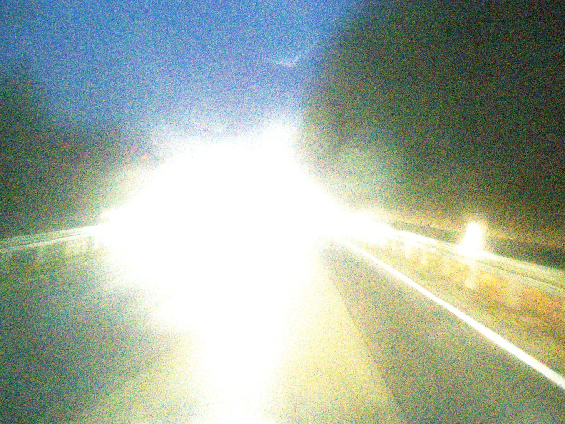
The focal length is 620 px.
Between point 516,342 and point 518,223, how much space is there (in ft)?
21.6

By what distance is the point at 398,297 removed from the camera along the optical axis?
32.3 ft

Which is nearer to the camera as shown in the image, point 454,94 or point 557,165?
point 557,165

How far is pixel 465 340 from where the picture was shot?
6.77 meters

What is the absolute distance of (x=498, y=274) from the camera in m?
11.1

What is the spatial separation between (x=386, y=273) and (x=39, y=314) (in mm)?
7309

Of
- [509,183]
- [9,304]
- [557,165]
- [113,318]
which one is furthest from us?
[509,183]

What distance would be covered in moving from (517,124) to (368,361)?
14282 millimetres

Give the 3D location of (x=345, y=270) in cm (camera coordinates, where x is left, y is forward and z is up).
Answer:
(-141, 1378, -124)

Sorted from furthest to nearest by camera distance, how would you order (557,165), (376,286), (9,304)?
(557,165) > (376,286) > (9,304)

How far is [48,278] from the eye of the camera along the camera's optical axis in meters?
12.8

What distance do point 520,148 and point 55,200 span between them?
44749 mm

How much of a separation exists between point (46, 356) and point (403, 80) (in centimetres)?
2552

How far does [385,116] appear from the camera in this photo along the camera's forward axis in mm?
34169

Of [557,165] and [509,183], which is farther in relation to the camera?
[509,183]

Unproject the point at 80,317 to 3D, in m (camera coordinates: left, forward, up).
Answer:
(2.65, 8.39, -1.32)

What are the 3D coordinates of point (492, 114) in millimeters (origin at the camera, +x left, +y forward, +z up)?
(-7354, 21360, 3274)

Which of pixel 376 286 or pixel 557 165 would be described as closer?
pixel 376 286

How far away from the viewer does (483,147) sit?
21192mm

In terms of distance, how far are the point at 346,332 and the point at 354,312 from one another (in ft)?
4.22

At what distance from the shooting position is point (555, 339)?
631cm

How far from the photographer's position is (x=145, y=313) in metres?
8.70

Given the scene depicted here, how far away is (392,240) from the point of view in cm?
2223
